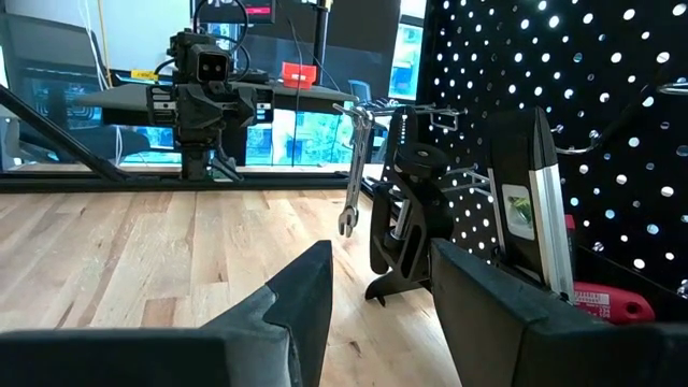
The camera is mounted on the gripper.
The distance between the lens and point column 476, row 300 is 74 mm.
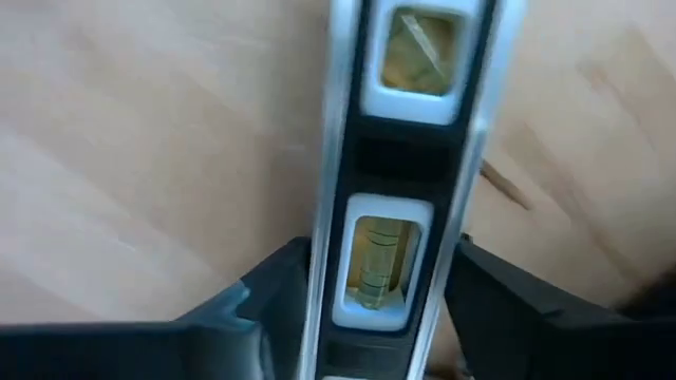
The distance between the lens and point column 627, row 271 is 110 mm.
